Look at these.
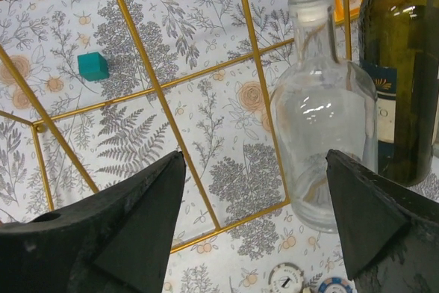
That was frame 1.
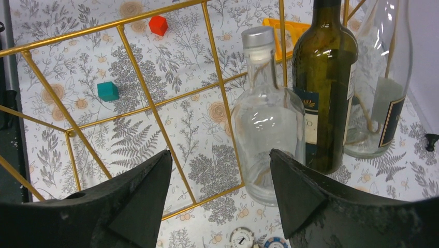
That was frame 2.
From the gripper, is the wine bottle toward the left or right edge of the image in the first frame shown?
right
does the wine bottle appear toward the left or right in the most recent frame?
right
